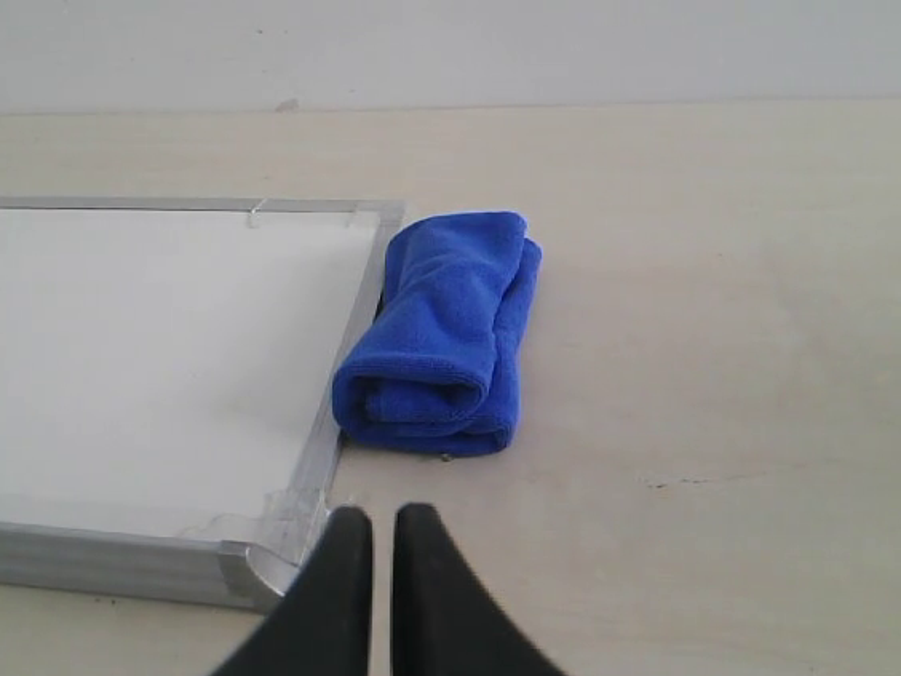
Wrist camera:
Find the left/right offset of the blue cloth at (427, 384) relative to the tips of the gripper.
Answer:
Right: 0.020 m.
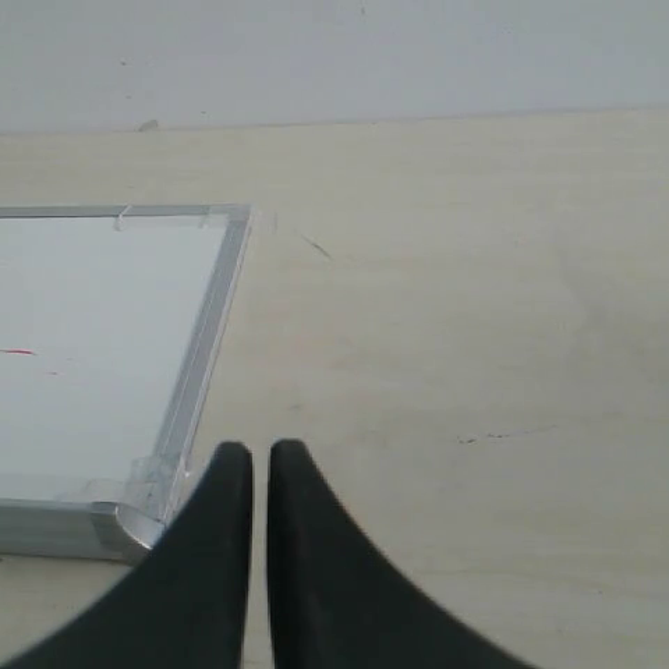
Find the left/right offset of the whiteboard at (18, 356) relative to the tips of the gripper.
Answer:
Left: 0.149 m.
